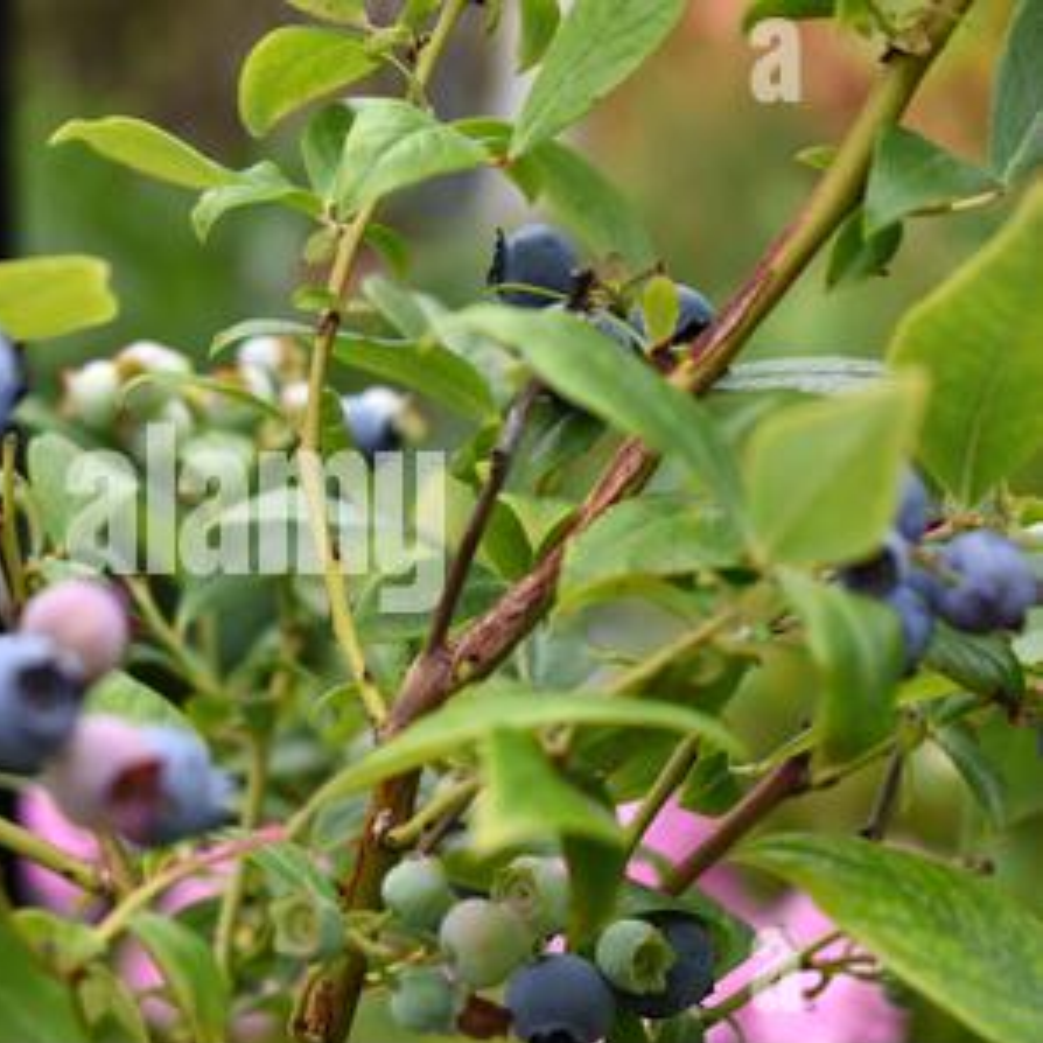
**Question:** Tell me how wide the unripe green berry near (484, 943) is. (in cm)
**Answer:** 1.0 centimeters.

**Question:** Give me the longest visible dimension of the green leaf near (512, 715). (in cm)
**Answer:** 4.1 centimeters.

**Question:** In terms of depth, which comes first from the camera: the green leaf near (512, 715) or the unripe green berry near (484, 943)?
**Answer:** The green leaf.

